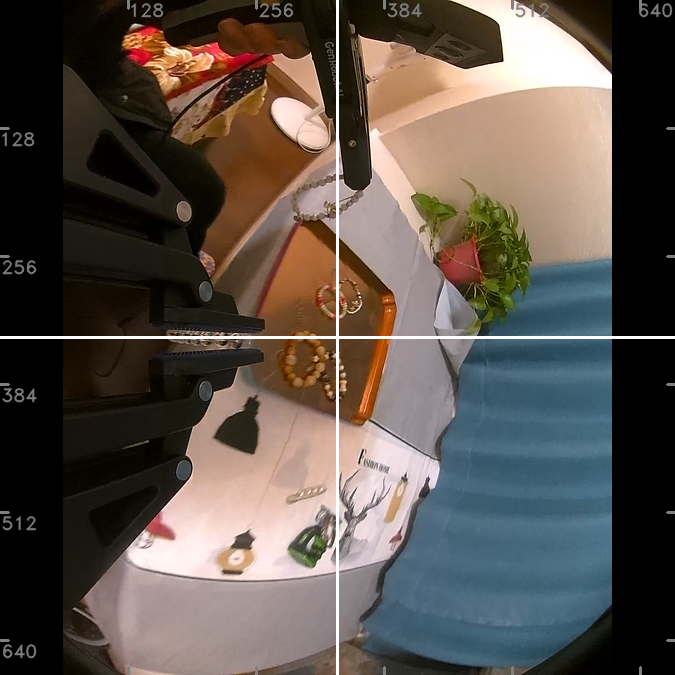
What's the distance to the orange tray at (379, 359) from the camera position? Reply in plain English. I'd say 45.8 cm.
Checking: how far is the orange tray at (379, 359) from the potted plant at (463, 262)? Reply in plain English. My estimate is 43.4 cm.
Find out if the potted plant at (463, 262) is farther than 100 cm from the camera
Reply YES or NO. NO
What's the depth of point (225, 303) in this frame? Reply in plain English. Close to 9.2 cm.
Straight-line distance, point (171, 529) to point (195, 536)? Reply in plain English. They're about 3.2 cm apart.
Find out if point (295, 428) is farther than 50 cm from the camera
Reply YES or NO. NO
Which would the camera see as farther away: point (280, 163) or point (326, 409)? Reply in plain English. I'd go with point (280, 163).
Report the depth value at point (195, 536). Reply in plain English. Roughly 20.6 cm.
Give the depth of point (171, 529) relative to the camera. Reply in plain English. Point (171, 529) sits about 18.9 cm away.
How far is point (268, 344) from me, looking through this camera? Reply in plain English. Close to 30.5 cm.
